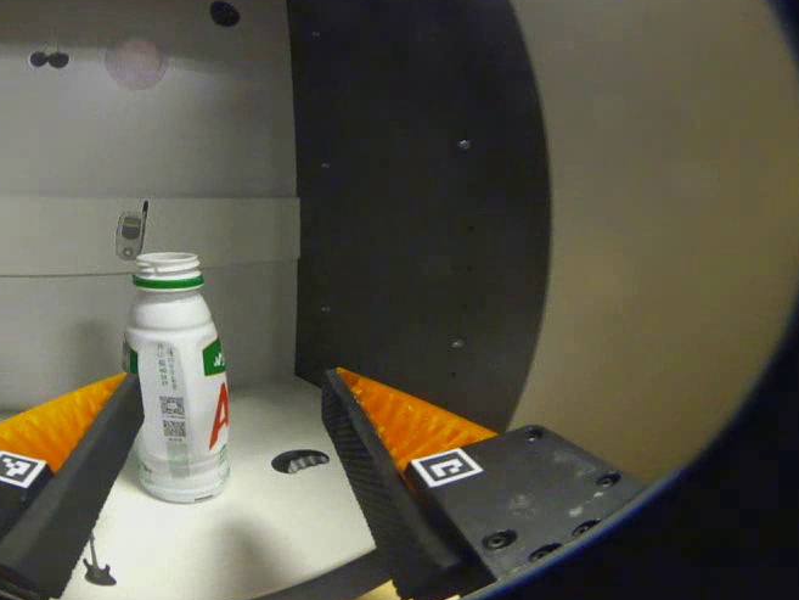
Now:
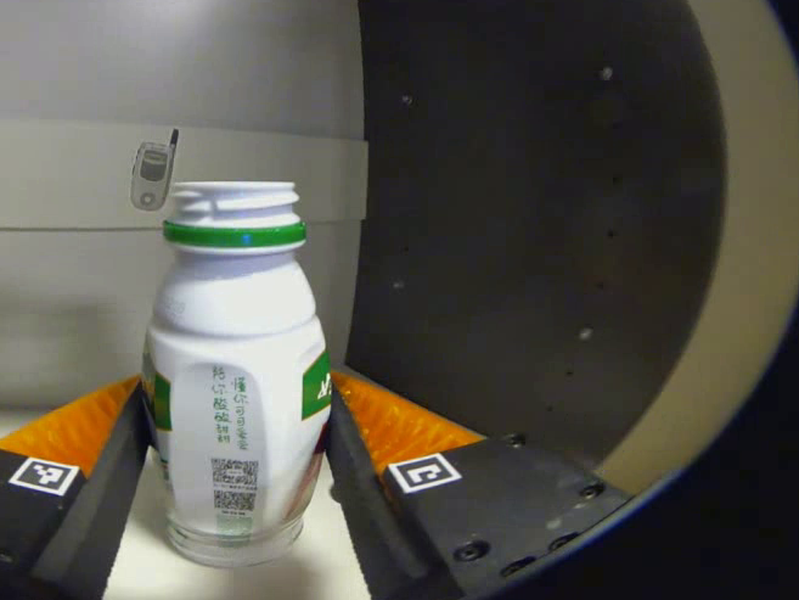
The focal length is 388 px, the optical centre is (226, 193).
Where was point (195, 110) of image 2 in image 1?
[161, 183]
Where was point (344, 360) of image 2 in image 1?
[294, 368]
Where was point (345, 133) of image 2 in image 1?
[280, 192]
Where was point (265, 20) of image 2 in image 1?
[213, 105]
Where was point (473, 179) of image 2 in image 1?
[374, 227]
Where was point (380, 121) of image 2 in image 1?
[308, 179]
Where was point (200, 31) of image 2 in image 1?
[161, 120]
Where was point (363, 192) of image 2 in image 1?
[296, 237]
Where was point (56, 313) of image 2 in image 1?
[64, 335]
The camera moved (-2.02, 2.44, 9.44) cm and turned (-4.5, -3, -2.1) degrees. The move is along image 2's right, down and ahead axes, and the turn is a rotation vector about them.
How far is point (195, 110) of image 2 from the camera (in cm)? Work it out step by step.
Same point in image 1: (161, 183)
Lens distortion: too large to triangulate
Estimated depth ≈ 26.1 cm
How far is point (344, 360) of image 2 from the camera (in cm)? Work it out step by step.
Same point in image 1: (294, 368)
Lens distortion: too large to triangulate
Estimated depth ≈ 34.3 cm
